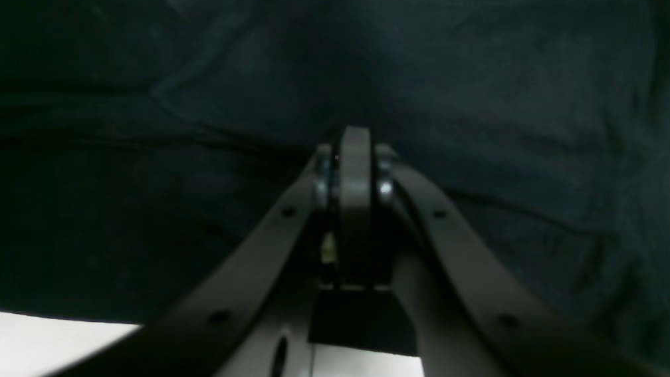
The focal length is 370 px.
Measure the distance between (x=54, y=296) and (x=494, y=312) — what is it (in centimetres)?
20.8

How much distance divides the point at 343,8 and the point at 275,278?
141 mm

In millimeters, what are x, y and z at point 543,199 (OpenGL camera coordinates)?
(99, -5, -165)

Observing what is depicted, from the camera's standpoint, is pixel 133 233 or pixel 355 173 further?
pixel 133 233

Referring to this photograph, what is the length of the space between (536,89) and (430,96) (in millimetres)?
51

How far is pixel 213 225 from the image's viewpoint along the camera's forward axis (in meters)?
0.178

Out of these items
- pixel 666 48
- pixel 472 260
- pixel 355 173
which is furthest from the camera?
pixel 666 48

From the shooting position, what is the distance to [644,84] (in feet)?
0.527

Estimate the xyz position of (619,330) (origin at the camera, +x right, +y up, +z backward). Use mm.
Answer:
(135, -68, -162)

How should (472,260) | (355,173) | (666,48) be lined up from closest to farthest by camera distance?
(472,260)
(355,173)
(666,48)

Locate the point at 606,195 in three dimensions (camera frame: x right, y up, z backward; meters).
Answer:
(0.130, -0.003, -0.164)

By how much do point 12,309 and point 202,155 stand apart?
0.400ft

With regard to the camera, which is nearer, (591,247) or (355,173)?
(355,173)

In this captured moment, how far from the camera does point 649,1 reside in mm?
159

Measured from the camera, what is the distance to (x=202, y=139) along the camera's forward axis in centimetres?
17.4

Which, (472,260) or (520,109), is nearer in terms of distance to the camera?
(472,260)

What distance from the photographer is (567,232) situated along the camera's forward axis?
0.165 meters

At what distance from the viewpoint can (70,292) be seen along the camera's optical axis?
18.5 centimetres

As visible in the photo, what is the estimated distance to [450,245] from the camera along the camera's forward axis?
0.241 ft

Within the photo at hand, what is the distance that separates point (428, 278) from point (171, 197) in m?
0.142

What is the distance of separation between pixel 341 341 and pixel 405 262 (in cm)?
11.0

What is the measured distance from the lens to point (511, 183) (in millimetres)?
166

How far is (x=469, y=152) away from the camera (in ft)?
0.543
